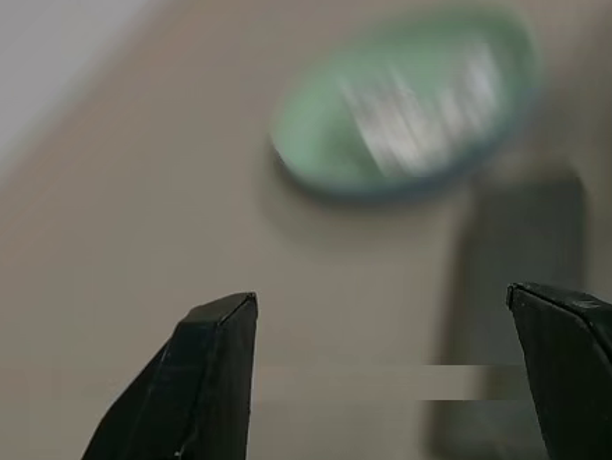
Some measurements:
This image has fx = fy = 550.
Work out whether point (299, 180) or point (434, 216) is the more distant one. Point (299, 180).
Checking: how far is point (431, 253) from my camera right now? Around 0.326 metres.
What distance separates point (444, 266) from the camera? Around 0.315 metres.
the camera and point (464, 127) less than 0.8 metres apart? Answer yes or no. Yes.
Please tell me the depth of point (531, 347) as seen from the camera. Around 0.094 metres.
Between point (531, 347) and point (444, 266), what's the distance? Around 0.225 metres.
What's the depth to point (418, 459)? Around 0.248 metres.
